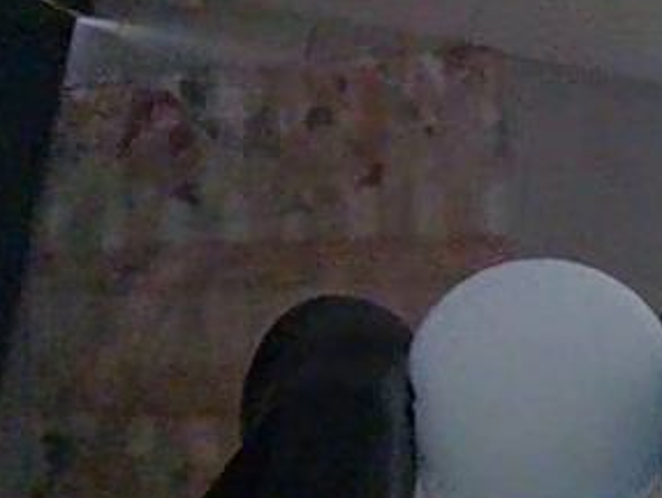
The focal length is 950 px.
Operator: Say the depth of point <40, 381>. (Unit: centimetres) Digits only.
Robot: 73.9
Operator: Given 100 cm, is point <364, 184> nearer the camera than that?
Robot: yep
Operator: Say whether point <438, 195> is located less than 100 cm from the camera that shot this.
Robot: yep
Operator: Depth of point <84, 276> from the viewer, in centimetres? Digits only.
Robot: 73.3
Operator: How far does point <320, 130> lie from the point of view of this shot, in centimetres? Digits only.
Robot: 68.3
